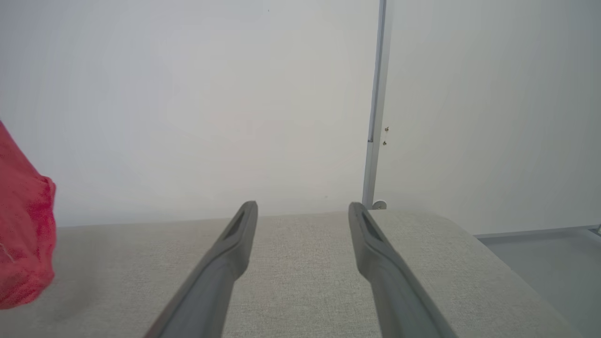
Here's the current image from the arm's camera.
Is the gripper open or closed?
It is open.
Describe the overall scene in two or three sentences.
Two dark gripper fingers reach in from the bottom of the view over a flat, greyish-beige surface. Behind it is a plain, pale wall or panel with a narrow metallic upright strip. Part of a reddish item shows at the left edge.
Can you tell me whether pixel (543, 210) or pixel (63, 45) is closer to the camera?
Pixel (63, 45)
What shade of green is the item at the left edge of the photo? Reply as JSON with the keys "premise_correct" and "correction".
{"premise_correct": false, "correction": "The item at the left edge is red, not green."}
